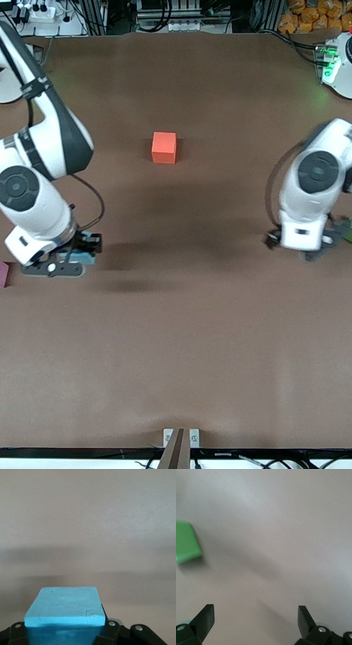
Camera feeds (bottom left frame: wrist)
<question>checking depth order, pixel (x=29, y=484) or the light blue cube near (x=64, y=609) nearer the camera?</question>
<answer>The light blue cube near (x=64, y=609).</answer>
<question>what depth is pixel (x=2, y=553) at
Round it.</question>
<answer>26 centimetres.</answer>
<question>How far back from the lens is pixel (x=83, y=502)? Round it.</question>
<answer>26 centimetres.</answer>
<question>Give me the depth of pixel (x=0, y=620). Round it.</question>
<answer>28 centimetres.</answer>
<question>Checking: how far is pixel (x=168, y=635) from my camera right now? Round it.</question>
<answer>30 centimetres.</answer>
